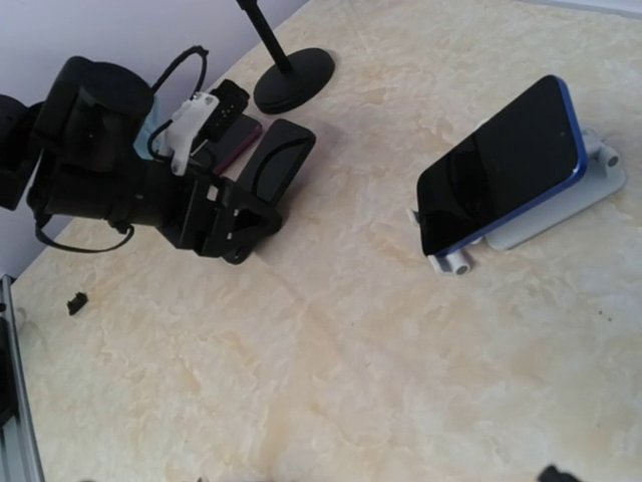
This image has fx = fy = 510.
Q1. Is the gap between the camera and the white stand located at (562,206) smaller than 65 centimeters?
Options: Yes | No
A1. Yes

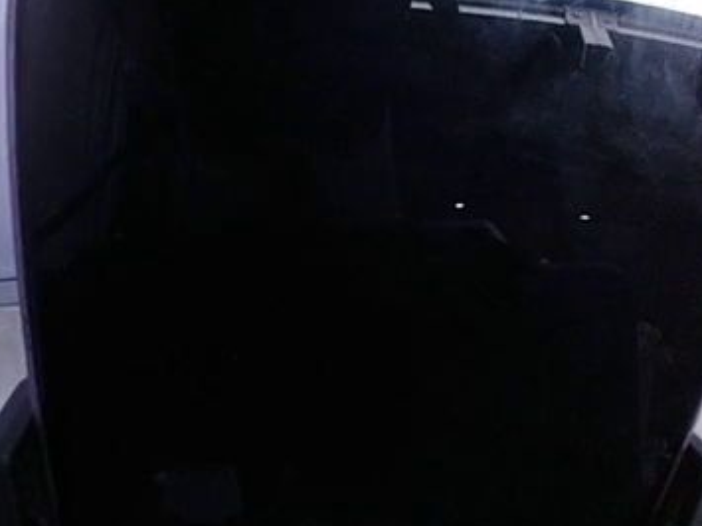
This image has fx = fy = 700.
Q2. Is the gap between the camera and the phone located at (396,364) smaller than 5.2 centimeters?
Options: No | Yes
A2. No

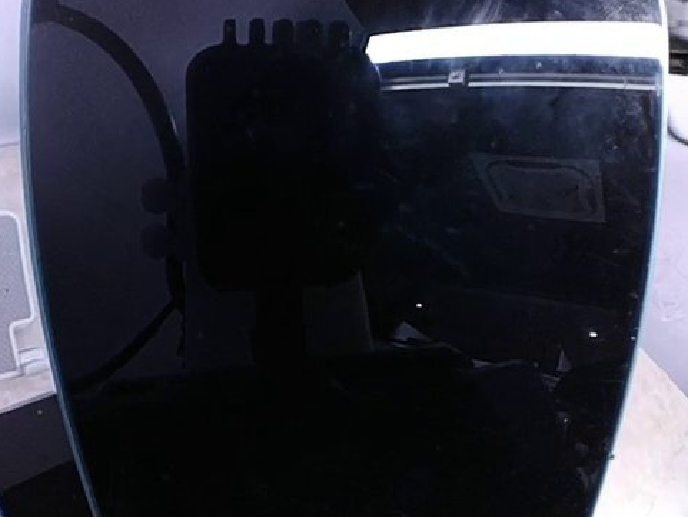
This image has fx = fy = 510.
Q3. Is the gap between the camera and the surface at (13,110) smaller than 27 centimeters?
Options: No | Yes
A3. No

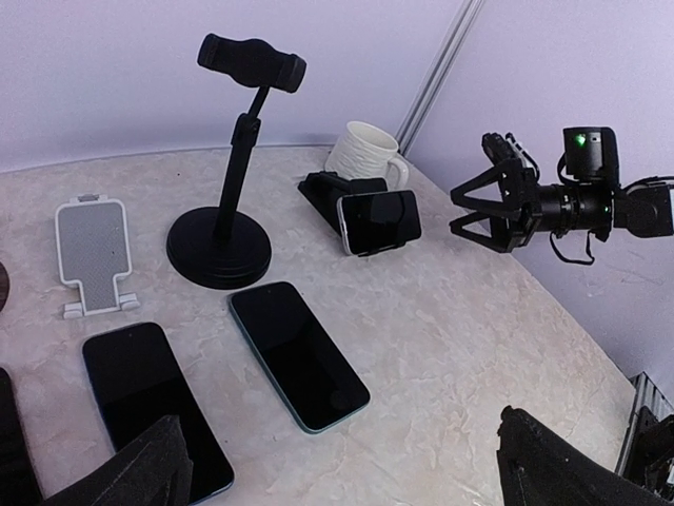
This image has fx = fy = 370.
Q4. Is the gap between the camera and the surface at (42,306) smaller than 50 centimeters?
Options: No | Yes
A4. Yes

